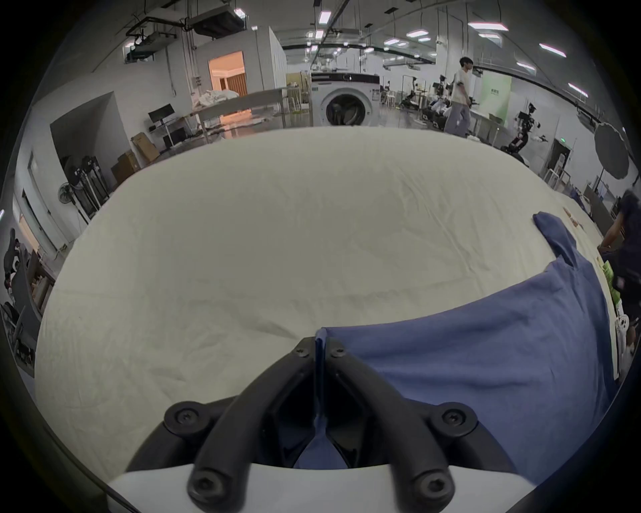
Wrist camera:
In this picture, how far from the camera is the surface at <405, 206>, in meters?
Roughly 0.246 meters
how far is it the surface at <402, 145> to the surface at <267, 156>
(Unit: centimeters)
Roughly 36.0 centimeters
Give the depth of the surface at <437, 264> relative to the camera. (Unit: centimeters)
Roughly 18.8 centimeters
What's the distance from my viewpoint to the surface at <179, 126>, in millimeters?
Roughly 3476 millimeters
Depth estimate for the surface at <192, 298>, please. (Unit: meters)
Roughly 0.172 meters
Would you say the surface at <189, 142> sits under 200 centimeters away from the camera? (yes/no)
No
